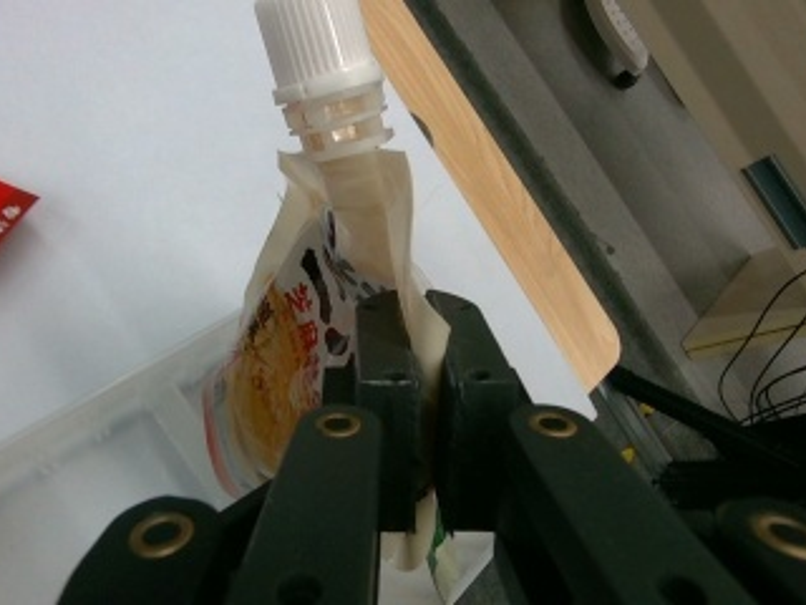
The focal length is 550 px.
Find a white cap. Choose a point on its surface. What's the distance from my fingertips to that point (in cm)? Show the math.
Where the fingertips would meet: pixel (407, 334), depth ≈ 11.2 cm
White cap: pixel (323, 61), depth ≈ 8.9 cm
Forward = object depth - fingertip depth = 8.9 - 11.2 = -2.3 cm
Right of the fingertips ≈ -1.5 cm
Down from the fingertips ≈ -4.6 cm
Distance = sqrt(forward^2 + right^2 + down^2) = sqrt((-2.3)^2 + (-1.5)^2 + (-4.6)^2) = 5.4 cm
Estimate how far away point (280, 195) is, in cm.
33.8
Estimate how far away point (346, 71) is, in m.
0.09
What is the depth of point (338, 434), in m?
0.07
